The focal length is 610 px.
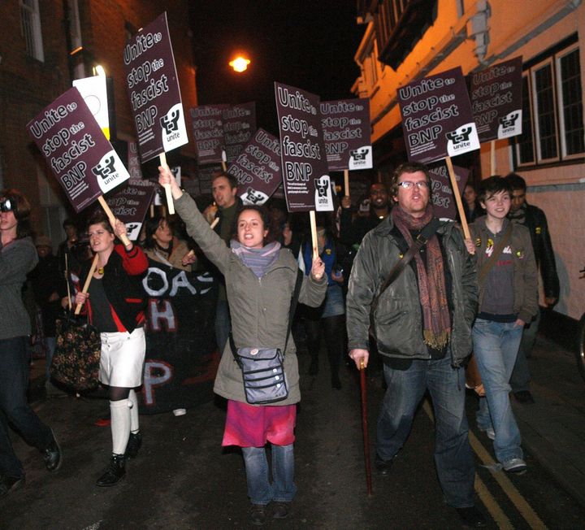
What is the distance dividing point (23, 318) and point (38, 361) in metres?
4.98

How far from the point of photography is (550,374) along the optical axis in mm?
7078

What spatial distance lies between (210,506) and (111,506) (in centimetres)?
72

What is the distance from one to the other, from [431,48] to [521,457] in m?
13.6

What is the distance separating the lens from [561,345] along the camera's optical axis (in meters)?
8.41

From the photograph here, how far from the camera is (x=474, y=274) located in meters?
4.20

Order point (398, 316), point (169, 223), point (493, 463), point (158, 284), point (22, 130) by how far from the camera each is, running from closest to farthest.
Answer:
point (398, 316), point (493, 463), point (158, 284), point (169, 223), point (22, 130)

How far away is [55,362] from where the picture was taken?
5.20 meters

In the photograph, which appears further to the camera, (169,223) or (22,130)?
(22,130)

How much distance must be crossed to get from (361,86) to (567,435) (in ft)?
89.2

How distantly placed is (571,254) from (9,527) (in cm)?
740

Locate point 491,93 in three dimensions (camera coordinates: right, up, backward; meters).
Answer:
(2.60, 2.23, -7.88)

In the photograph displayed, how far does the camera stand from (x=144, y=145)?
481cm

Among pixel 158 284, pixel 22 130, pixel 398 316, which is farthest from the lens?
pixel 22 130

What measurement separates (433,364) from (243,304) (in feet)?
4.41

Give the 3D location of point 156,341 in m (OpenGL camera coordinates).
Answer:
(-1.40, -0.78, -6.21)

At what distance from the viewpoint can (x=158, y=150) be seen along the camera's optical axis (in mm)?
4664

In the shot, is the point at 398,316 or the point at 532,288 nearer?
the point at 398,316

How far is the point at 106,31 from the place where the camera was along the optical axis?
1596 cm

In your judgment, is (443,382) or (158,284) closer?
(443,382)

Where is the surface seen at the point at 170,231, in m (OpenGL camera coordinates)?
(-1.42, 0.39, -7.00)

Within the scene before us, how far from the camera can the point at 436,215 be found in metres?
7.32

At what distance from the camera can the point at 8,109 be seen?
11266 millimetres
